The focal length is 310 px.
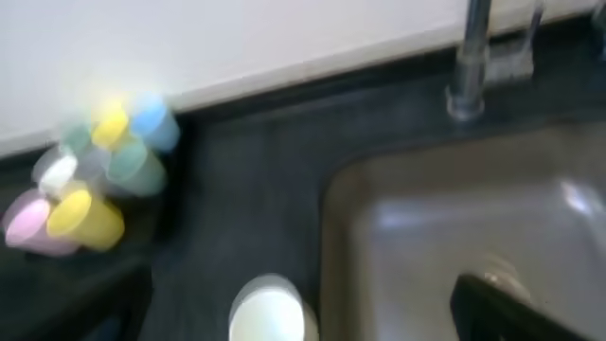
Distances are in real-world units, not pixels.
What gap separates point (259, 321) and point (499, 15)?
0.520m

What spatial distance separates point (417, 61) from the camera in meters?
0.483

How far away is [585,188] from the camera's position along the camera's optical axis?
0.345 m

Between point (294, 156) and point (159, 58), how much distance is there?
0.903 feet

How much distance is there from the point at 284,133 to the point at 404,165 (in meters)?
0.207

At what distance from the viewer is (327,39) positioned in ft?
1.561

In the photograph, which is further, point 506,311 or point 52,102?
point 52,102

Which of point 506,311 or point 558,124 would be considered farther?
point 558,124

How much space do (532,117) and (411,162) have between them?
6.56 inches

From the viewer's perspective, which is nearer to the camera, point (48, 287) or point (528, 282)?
point (528, 282)

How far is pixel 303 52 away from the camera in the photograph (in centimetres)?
49.6

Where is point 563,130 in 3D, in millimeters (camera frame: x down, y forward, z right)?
(-55, 393, 336)

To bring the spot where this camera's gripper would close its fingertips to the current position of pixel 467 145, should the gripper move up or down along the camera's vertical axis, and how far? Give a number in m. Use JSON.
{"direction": "up", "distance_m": 0.073}

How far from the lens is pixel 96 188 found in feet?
1.666

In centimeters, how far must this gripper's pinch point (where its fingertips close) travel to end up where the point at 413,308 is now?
28.5

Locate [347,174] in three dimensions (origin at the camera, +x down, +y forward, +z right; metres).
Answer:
(0.002, 0.458, 0.067)

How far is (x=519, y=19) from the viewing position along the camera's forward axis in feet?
1.458

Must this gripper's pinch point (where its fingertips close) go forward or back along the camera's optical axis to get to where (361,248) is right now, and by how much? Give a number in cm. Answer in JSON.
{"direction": "forward", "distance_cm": 29.2}

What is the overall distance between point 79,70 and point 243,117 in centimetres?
29.0

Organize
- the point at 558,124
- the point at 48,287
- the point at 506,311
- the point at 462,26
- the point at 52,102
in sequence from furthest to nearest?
the point at 52,102 > the point at 48,287 > the point at 462,26 > the point at 558,124 > the point at 506,311

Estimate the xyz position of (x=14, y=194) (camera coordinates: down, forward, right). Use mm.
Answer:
(47, 689, -642)

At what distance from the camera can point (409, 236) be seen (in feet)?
1.237

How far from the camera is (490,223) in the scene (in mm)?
356

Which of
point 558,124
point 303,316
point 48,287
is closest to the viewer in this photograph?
point 303,316

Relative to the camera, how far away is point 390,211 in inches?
15.91

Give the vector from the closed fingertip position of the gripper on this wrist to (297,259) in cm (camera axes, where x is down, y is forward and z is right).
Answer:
(7.6, 30.3, -0.5)

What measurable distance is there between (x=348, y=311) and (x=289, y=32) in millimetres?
394
